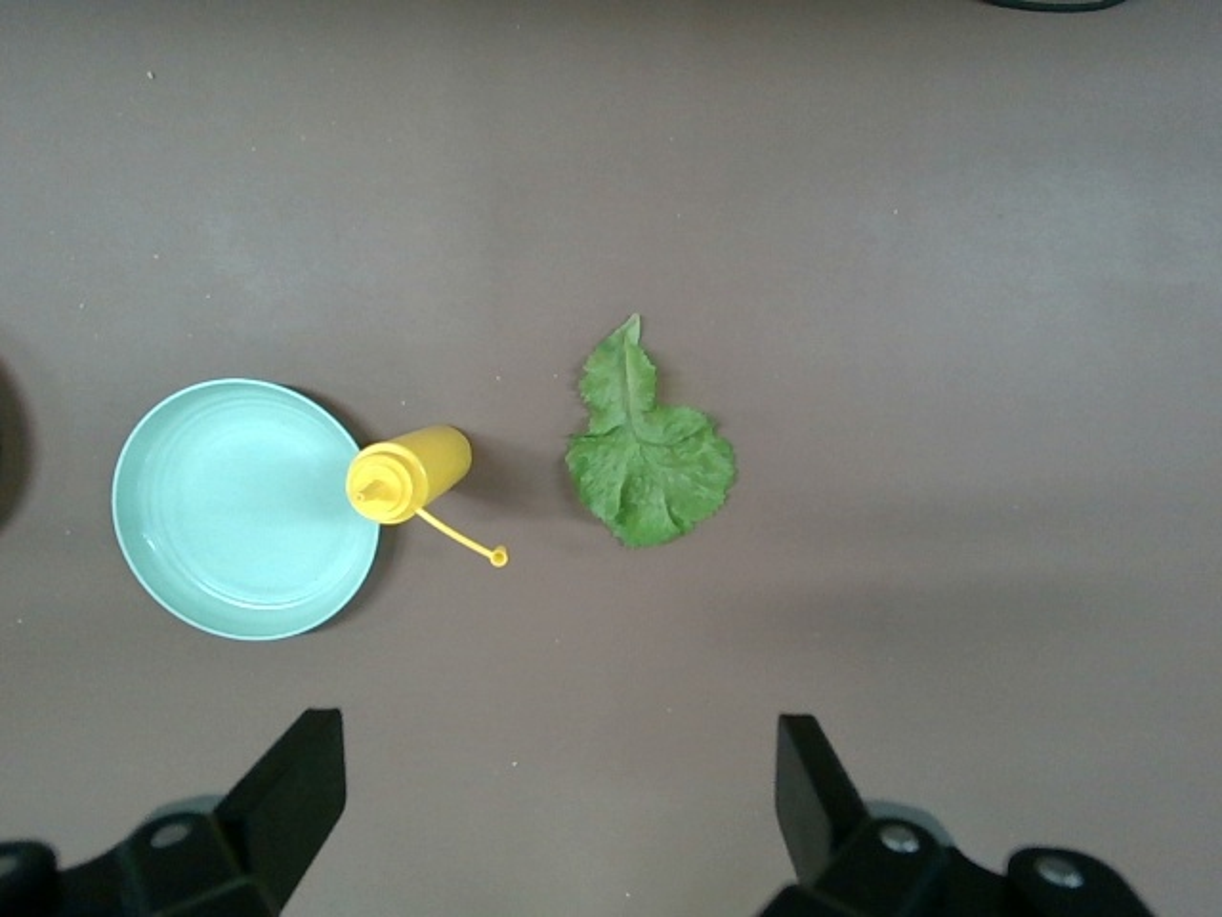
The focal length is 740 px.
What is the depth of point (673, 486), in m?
0.56
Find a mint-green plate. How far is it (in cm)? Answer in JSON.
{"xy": [239, 505], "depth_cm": 56.2}
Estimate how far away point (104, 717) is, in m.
0.59
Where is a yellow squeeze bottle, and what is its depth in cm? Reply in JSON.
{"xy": [405, 472], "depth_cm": 41.4}
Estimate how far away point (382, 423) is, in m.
0.56
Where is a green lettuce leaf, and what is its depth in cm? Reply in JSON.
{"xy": [650, 461], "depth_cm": 55.5}
